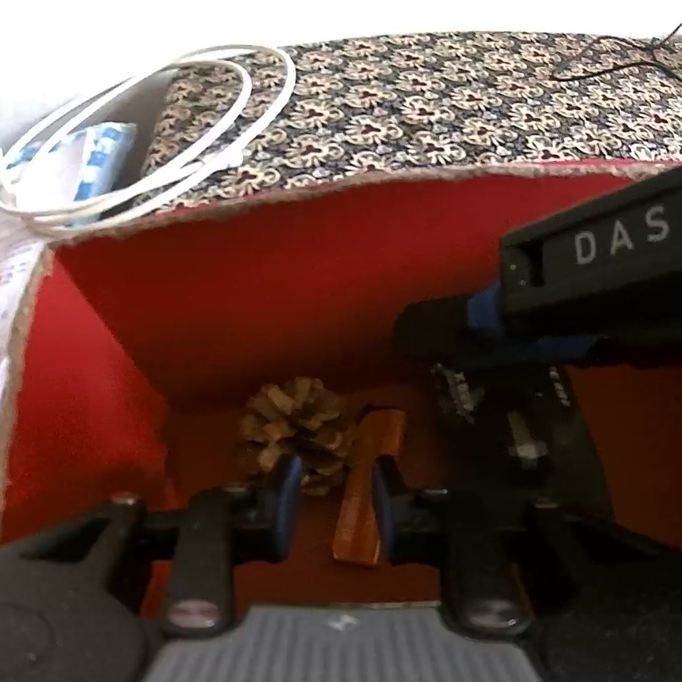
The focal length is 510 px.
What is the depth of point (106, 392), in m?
0.167
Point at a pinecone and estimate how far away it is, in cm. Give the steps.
Pixel: (302, 419)
Endpoints: (239, 427), (353, 441)
Apparent size = √((353 − 239)² + (441 − 427)²) = 115 px
True size ≈ 4.7 cm
Distance from the camera = focal length × true size ÷ apparent size = 510 × 4.7 ÷ 115 = 20.8 cm
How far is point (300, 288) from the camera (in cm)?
17.0
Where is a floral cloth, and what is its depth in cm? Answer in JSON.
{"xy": [377, 105], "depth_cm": 37.9}
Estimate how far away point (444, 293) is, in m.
0.184
